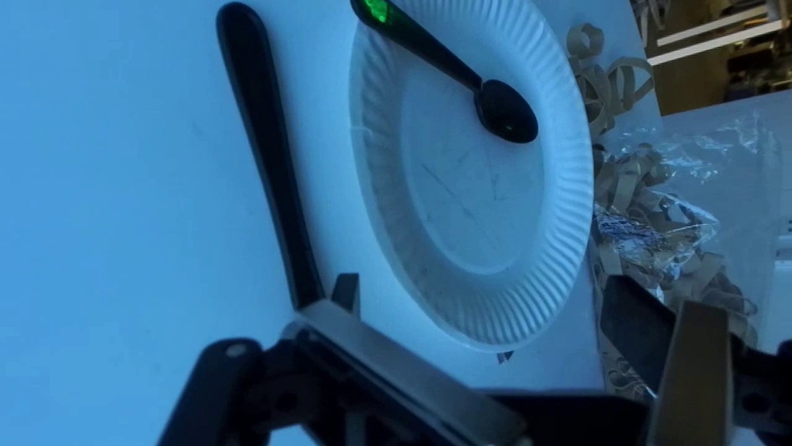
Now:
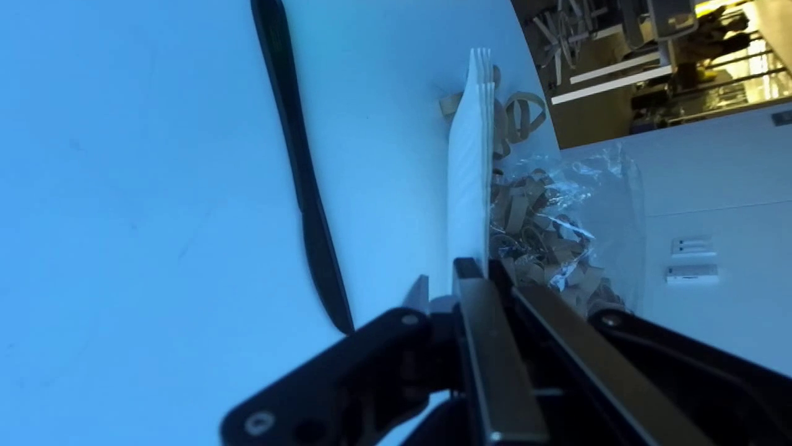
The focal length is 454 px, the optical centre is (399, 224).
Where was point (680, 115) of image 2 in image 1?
[787, 77]
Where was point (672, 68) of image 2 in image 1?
[782, 23]
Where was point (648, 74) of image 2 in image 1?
[751, 32]
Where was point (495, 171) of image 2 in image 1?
[596, 146]
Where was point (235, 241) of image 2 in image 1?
[340, 226]
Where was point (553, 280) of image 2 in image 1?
[666, 267]
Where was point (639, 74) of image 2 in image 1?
[739, 32]
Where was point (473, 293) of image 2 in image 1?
on the gripper
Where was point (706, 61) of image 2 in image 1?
out of view
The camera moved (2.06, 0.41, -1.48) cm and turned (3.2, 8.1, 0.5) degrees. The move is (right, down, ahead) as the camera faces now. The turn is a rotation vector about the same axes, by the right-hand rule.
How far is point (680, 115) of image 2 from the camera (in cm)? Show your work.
Same point in image 1: (787, 77)
Lens distortion: small
Without the rotation = (787, 77) rotated by (-3.2, -8.1, -0.5) degrees = (682, 115)
Shift in x = 682 - 680 = 2 px, too small to triangulate
Estimated depth ≈ 583.1 cm
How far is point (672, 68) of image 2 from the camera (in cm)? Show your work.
Same point in image 1: (782, 23)
Lens distortion: small
Without the rotation = (782, 23) rotated by (-3.2, -8.1, -0.5) degrees = (675, 68)
Shift in x = 675 - 672 = 3 px, too small to triangulate
Estimated depth ≈ 385.1 cm
